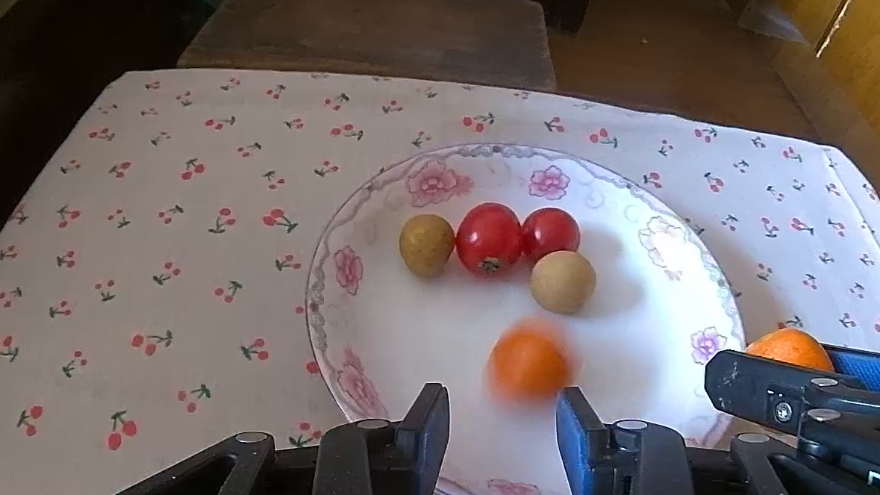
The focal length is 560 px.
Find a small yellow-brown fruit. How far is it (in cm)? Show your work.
Pixel: (425, 243)
Opposite edges: (413, 272), (437, 215)
Size in pixels = sqrt((437 - 413)**2 + (272 - 215)**2) = 62 px
Real size ~ 2.7 cm
Distance = focal length * real size / size in pixels = 560 * 2.7 / 62 = 24.4 cm
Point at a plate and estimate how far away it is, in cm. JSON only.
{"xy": [387, 331], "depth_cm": 23.0}
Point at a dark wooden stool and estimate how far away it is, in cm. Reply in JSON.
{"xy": [375, 27], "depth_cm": 39.3}
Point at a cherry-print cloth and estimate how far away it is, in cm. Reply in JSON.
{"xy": [130, 324], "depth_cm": 20.8}
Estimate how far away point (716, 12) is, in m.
1.200
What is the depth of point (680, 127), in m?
0.375
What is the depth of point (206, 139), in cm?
29.0
